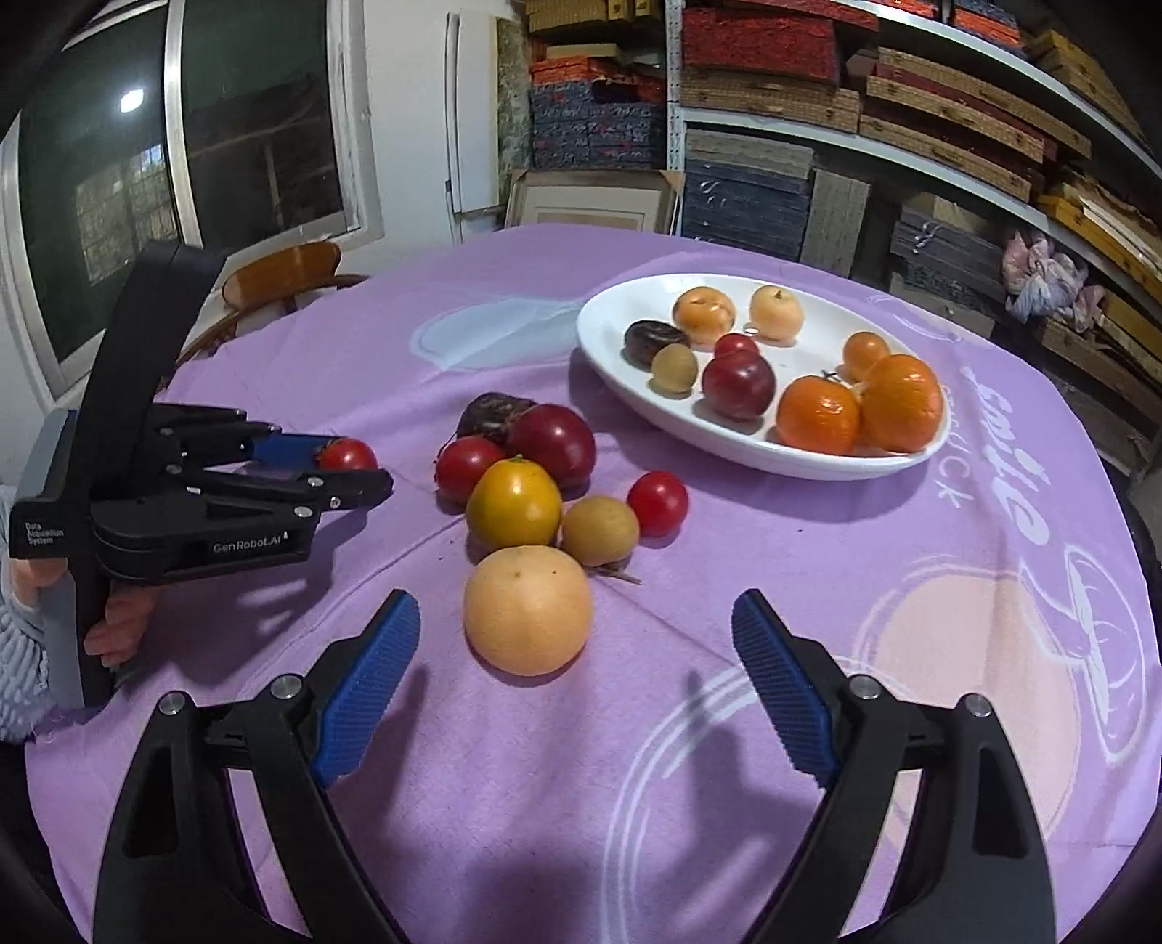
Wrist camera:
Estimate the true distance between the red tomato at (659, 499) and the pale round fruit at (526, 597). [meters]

0.070 meters

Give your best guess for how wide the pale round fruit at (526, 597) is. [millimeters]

42 millimeters

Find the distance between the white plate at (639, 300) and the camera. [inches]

13.0 inches

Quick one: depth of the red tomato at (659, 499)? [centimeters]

17.5 centimeters

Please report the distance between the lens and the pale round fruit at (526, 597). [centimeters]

13.3 centimeters

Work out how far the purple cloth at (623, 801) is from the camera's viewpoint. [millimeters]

110 millimeters

